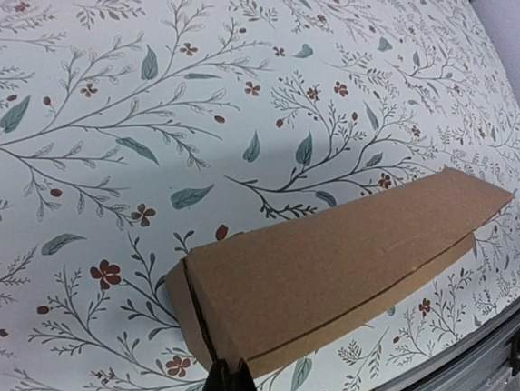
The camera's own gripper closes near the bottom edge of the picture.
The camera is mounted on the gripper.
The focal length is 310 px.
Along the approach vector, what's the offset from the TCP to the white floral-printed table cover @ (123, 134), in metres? 0.146m or so.
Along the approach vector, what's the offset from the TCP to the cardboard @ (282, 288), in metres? 0.013m or so.
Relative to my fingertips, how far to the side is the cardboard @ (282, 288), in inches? It comes to 0.6in right.
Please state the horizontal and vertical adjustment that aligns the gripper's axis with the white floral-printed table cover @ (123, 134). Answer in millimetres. It's 74mm left and 52mm up.
